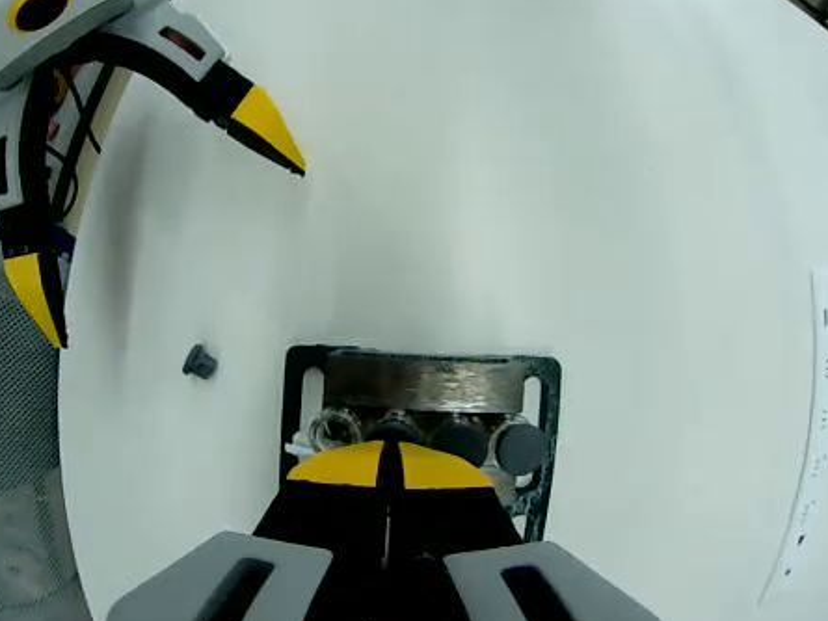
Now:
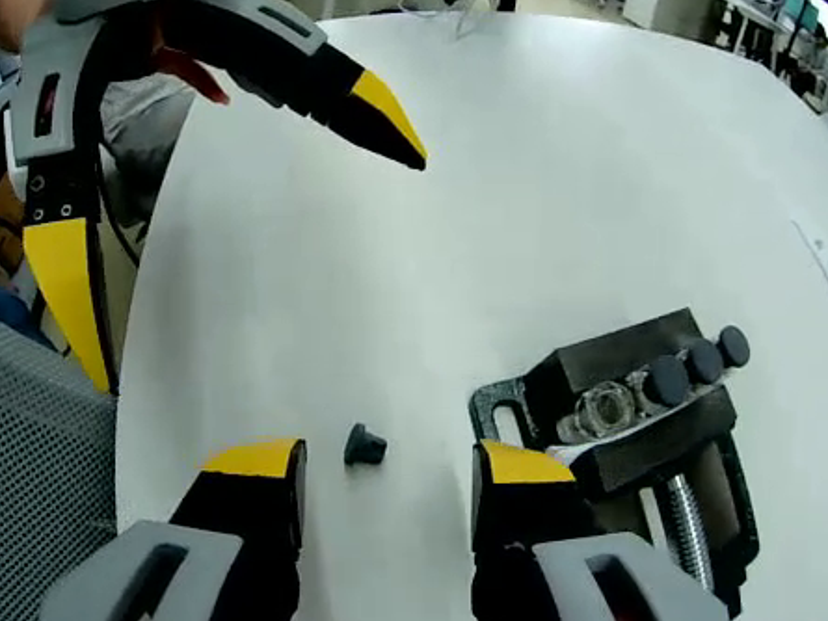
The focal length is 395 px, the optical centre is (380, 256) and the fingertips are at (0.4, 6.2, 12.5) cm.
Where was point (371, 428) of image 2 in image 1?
[209, 349]
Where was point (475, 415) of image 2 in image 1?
[287, 367]
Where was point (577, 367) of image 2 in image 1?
[340, 379]
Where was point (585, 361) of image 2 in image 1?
[350, 376]
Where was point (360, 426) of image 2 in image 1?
[198, 347]
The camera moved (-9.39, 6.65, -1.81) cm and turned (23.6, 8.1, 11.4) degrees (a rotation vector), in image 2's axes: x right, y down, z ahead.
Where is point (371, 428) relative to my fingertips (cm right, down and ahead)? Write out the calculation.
Match in image 1: (209, 349)
Lens distortion: too large to triangulate
Estimated depth ≈ 16.4 cm
Right of the camera ≈ -0.4 cm
Down from the camera ≈ 7.6 cm
From the fingertips = (right, down, depth) − fingertips = (-0.4, 7.6, 16.4) − (0.4, 6.2, 12.5) = (-0.8, 1.4, 3.9) cm
Between the fingers? no
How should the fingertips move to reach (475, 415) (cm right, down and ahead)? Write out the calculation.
Match in image 1: (287, 367)
Lens distortion: small
Corrected for the turn = (287, 367) rotated by (-23.6, -8.1, -11.4) degrees = (243, 621)
Disparity in x = 243 − 475 = -232 px
Pixels from centre = 243 − 380 = -137 px
Depth = (focal length × move right − pixels from centre × move ahead) / disparity = (395 × (-9.39) − (-137) × (-1.81)) / (-232) = (-3709.05 − 247.97) / (-232) = -3957.02 / (-232) = 17.1 cm
Right of the camera ≈ 4.4 cm
Down from the camera ≈ 7.5 cm
From the fingertips = (right, down, depth) − fingertips = (4.4, 7.5, 17.1) − (0.4, 6.2, 12.5) = (4.0, 1.3, 4.6) cm
Between the fingers? no
